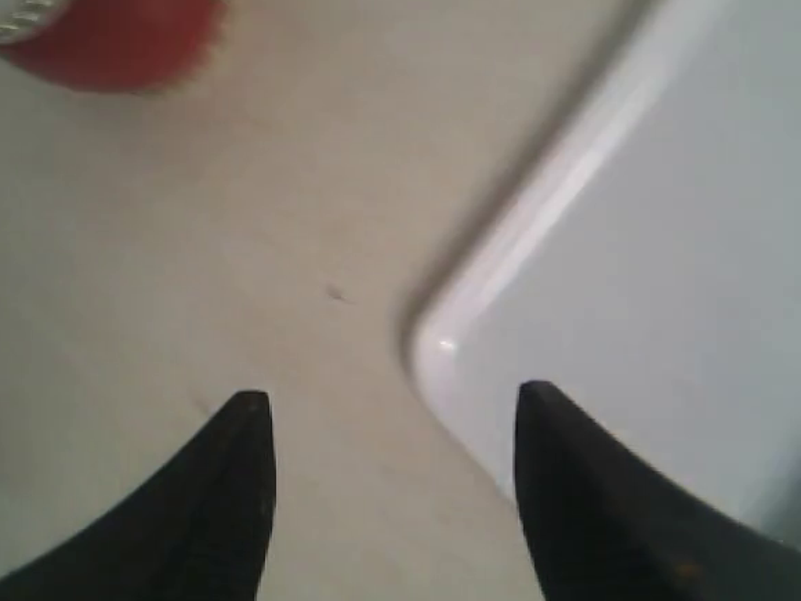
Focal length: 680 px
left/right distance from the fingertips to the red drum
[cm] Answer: left: 12.6 cm
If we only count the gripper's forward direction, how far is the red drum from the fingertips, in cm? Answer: around 21.4 cm
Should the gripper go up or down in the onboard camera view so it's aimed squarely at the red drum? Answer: up
